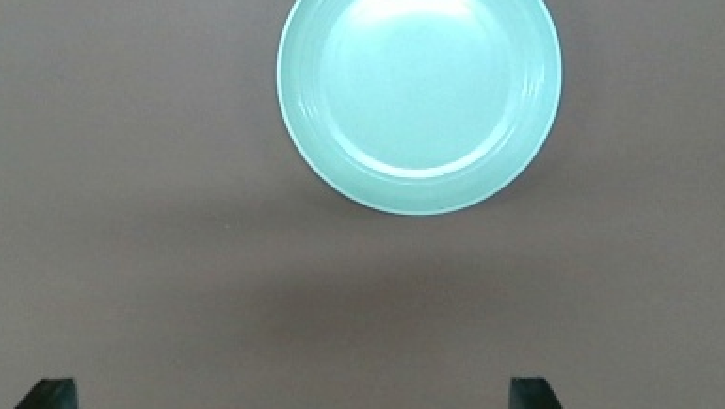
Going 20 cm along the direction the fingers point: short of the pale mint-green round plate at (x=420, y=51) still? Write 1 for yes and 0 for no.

1

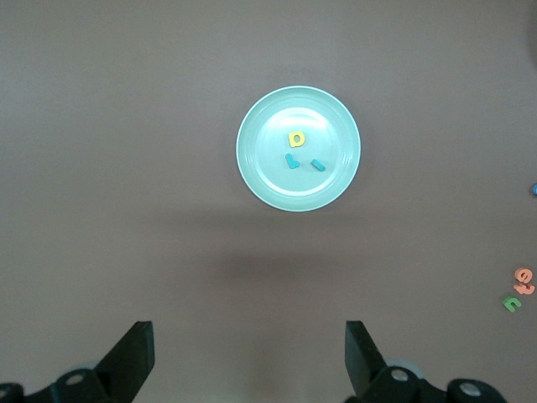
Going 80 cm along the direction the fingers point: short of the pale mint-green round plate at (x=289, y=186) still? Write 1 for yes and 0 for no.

0

